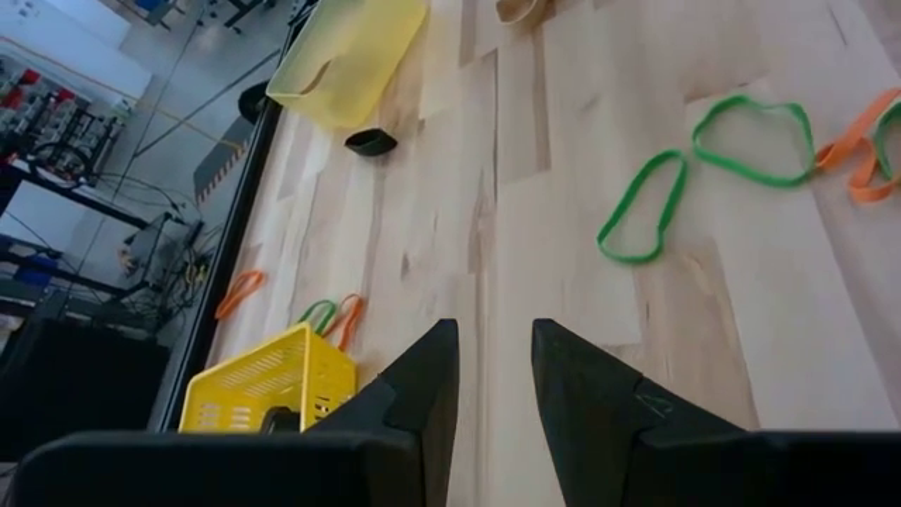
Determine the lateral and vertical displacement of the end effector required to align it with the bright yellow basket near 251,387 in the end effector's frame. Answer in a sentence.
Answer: In the plane at right angles to the fingers, the tool must move to align with the bright yellow basket near 251,387 by 7.1 in left and 6.8 in down.
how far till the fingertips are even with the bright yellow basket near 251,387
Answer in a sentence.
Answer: Along the gripper's pointing direction, the bright yellow basket near 251,387 lies ahead of the fingertips by 8.6 in.
